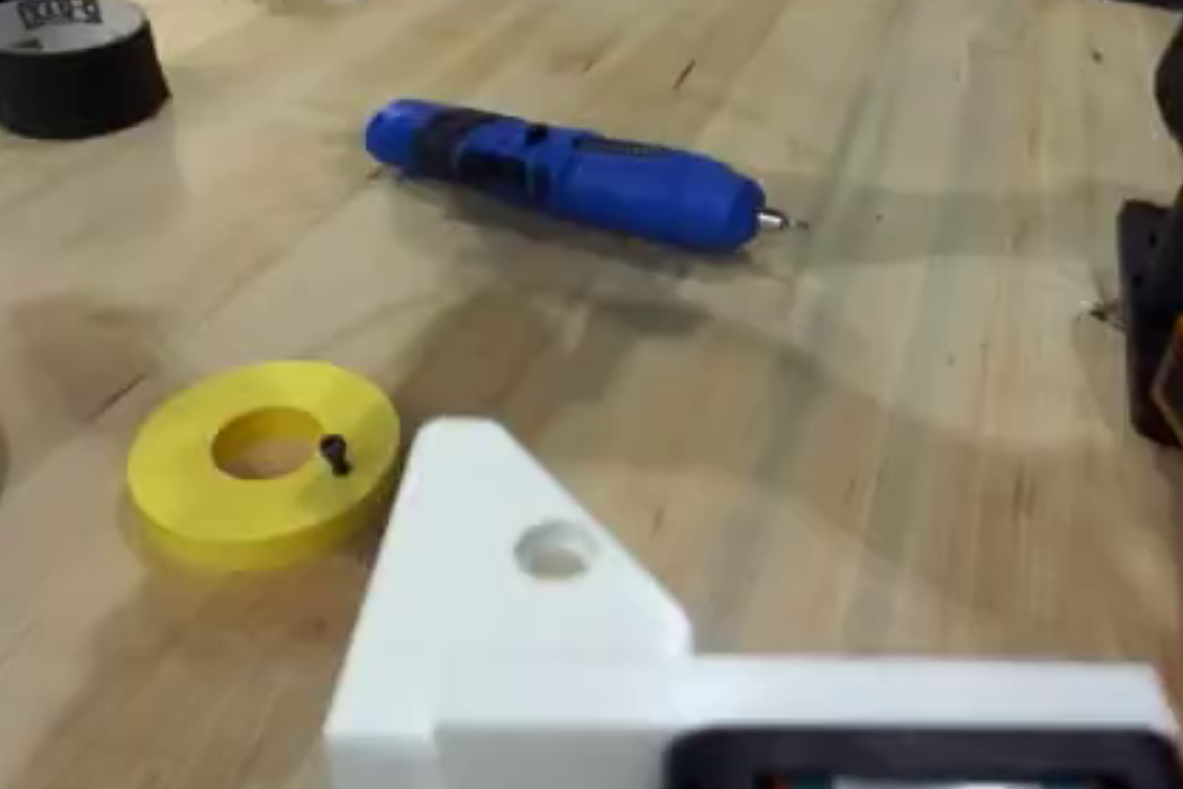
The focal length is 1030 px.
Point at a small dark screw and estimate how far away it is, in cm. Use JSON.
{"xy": [330, 452], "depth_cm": 34.7}
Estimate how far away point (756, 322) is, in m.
0.469
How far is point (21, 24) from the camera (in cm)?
54.9
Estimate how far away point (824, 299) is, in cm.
48.9
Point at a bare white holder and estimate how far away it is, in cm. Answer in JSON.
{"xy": [512, 603], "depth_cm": 12.4}
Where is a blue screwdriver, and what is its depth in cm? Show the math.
Location: (568, 177)
Edges: (368, 127), (783, 222)
Apparent size = sqrt((783 - 368)^2 + (222 - 127)^2) = 426 px
Real size: about 21.5 cm
Depth = focal length * real size / apparent size = 1030 * 21.5 / 426 = 52.0 cm
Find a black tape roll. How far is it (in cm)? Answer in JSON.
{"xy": [66, 61], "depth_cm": 52.2}
